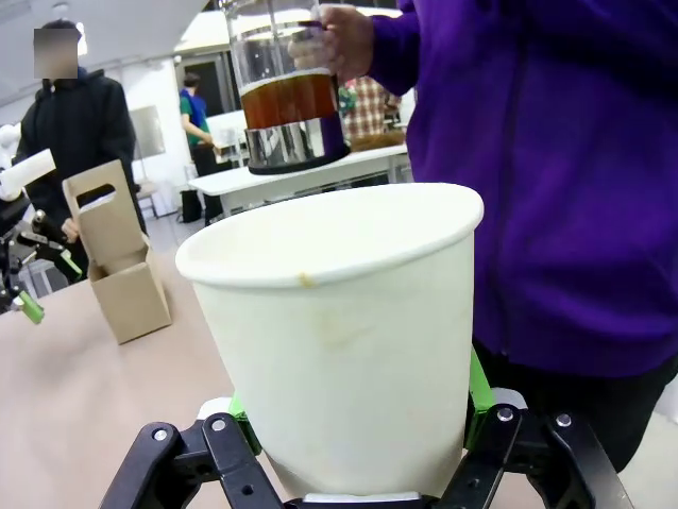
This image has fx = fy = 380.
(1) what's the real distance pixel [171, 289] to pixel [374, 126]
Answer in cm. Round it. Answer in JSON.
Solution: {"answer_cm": 205}
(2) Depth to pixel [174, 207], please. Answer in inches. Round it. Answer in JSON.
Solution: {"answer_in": 210}
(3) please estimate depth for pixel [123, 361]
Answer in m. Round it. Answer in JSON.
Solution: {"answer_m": 0.41}
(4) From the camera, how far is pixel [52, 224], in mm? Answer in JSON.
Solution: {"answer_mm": 404}
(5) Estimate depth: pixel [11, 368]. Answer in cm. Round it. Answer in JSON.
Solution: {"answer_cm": 41}
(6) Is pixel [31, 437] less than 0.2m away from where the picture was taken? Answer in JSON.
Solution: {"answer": false}
